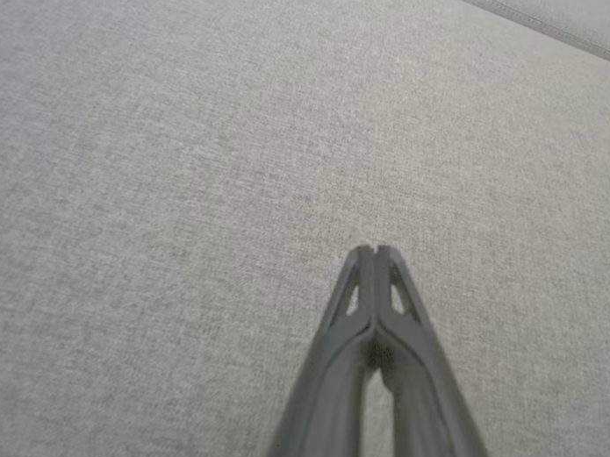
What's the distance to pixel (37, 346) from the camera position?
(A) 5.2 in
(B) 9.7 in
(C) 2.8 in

(A)

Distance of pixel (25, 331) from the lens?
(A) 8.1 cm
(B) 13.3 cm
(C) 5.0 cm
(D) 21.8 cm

(B)

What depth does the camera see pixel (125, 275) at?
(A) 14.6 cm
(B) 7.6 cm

(A)

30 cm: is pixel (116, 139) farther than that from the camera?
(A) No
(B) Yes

(A)

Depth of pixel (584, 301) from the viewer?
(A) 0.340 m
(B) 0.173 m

(B)

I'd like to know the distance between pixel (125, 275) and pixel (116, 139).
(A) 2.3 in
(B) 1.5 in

(A)

